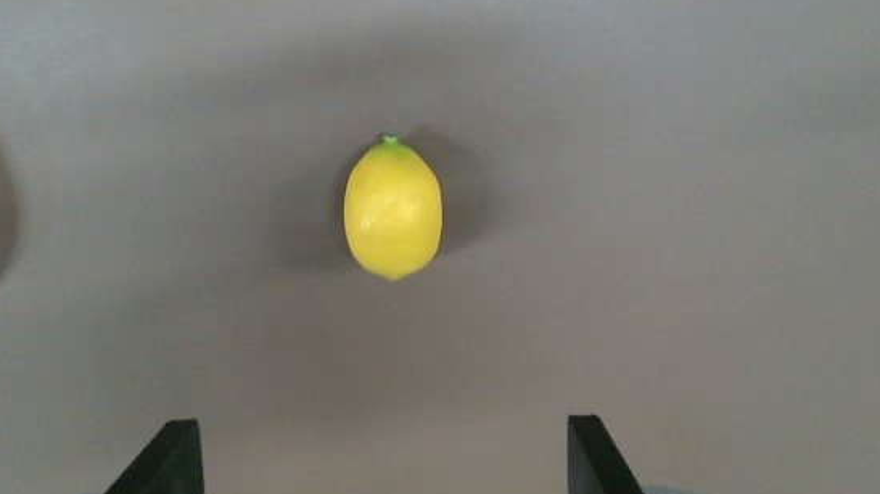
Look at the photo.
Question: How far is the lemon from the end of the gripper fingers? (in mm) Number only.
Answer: 213

